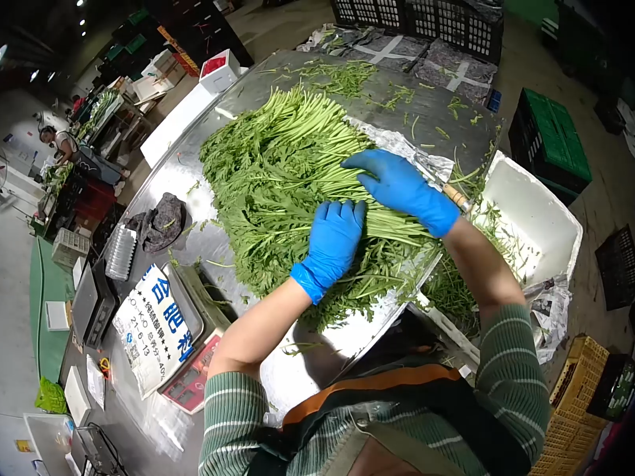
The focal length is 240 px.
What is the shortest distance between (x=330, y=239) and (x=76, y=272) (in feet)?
12.078

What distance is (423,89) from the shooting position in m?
0.656

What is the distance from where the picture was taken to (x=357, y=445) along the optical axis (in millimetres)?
166

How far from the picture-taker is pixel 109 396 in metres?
0.597

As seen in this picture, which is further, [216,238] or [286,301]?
[216,238]

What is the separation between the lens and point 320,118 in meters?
0.445

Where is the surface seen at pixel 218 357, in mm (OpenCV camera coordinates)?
(-131, 163, 280)

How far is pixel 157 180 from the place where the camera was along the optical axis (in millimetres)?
904

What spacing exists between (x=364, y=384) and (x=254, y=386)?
0.429 feet

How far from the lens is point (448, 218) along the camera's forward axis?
269 mm

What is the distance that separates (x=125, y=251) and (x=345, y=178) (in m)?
0.869

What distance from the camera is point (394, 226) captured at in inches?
15.44

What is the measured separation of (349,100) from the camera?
0.715 metres

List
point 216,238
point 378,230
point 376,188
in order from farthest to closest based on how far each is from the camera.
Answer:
point 216,238 → point 378,230 → point 376,188

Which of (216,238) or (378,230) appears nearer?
(378,230)

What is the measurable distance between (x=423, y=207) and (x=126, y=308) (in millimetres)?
797

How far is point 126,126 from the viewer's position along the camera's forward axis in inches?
88.90

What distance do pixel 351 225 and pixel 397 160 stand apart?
0.393 ft

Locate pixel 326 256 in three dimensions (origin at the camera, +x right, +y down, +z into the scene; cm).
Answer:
(1.3, 2.7, 35.5)

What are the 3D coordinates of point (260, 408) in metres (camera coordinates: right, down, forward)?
(-0.060, 0.195, 0.223)

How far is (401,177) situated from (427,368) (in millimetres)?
237

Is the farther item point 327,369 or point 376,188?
point 327,369

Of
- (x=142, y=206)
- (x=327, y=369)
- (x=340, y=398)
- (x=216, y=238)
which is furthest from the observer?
(x=142, y=206)
